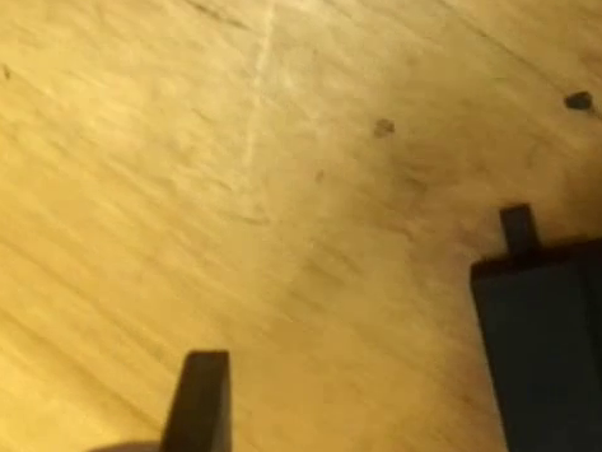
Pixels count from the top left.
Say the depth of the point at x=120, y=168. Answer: 255 mm.
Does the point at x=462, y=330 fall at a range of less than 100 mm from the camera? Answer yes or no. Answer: No.
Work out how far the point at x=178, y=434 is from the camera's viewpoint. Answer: I'd estimate 127 mm.
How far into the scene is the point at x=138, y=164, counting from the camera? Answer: Roughly 253 mm from the viewpoint.
